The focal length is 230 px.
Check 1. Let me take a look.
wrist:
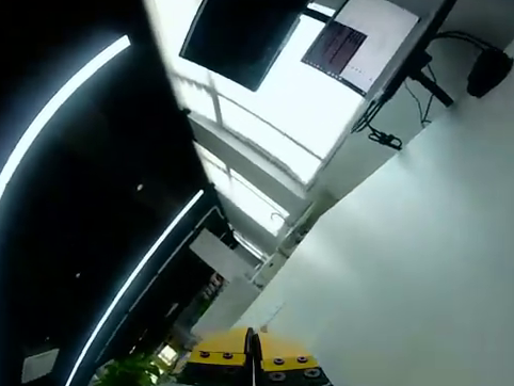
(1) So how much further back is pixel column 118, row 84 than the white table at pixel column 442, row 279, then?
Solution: 1.71 m.
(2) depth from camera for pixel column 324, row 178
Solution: 1.80 m.
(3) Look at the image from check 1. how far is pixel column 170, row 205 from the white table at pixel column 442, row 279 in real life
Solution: 3.99 m.
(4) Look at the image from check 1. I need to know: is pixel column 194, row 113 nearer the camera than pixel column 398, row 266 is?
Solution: No.
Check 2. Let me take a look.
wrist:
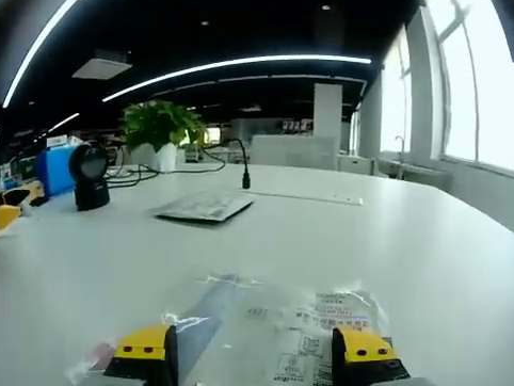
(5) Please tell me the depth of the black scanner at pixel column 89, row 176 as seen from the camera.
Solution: 0.37 m.
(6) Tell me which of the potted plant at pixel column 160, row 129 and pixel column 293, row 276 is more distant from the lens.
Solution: The potted plant at pixel column 160, row 129.
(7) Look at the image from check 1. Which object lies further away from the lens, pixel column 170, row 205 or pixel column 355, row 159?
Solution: Pixel column 170, row 205.
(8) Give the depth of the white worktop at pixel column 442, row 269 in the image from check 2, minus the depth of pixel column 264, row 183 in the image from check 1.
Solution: -2.40 m.
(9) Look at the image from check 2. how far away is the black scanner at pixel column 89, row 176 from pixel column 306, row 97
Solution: 5.87 m.
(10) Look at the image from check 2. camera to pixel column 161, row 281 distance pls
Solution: 0.17 m.
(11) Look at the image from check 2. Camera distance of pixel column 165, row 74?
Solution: 4.01 m.
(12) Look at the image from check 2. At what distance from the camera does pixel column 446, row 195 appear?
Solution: 0.62 m.
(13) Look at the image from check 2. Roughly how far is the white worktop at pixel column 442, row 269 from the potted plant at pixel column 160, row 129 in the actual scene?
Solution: 0.92 m.
